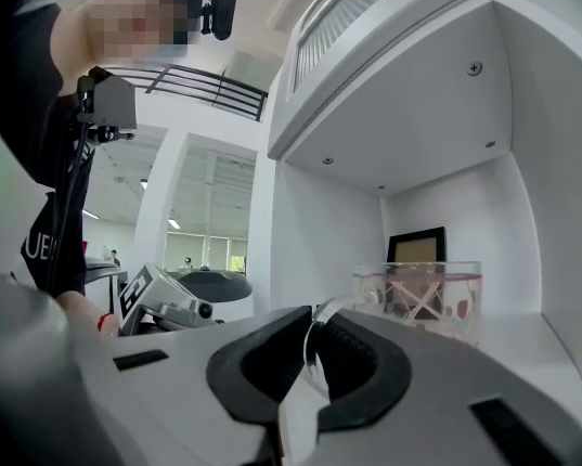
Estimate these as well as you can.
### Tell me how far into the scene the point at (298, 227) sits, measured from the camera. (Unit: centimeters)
approx. 20.9 cm

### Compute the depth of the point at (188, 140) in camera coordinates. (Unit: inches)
approx. 57.2 in

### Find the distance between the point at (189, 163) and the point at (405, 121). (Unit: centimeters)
approx. 256.3 cm

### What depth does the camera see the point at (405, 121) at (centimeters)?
approx. 11.8 cm

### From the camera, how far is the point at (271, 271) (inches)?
approx. 7.6 in

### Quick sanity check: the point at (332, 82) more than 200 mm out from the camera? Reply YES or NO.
NO

